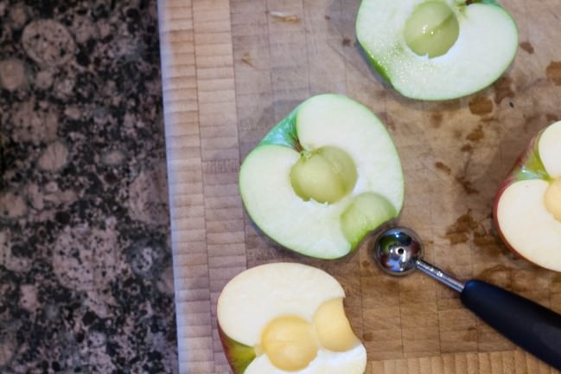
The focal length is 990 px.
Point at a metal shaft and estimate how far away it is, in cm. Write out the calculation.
Pixel: (439, 274)
Edge pixels: (415, 261), (462, 288)
Apparent size = sqrt((462 - 415)^2 + (288 - 261)^2) = 54 px
True size: about 2.5 cm
Depth = focal length * true size / apparent size = 990 * 2.5 / 54 = 45.8 cm
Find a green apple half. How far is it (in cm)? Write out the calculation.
Pixel: (322, 177)
Edge pixels: (262, 229), (383, 127)
Apparent size = sqrt((383 - 262)^2 + (229 - 127)^2) = 158 px
True size: about 7.0 cm
Depth = focal length * true size / apparent size = 990 * 7.0 / 158 = 43.9 cm
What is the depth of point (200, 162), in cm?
46.7
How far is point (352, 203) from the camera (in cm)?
43.9
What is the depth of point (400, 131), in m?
0.467
